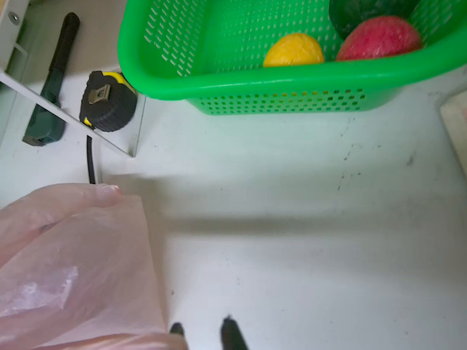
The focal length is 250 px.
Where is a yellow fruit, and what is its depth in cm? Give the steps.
Pixel: (297, 49)
Opposite edges: (268, 51), (320, 48)
Size in the image = sqrt((320 - 268)^2 + (51 - 48)^2) = 52 px
True size: about 4.0 cm
Depth = focal length * true size / size in the image = 250 * 4.0 / 52 = 19.2 cm
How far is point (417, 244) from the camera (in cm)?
18.9
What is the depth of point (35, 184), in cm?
36.6
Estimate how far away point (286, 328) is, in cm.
20.6
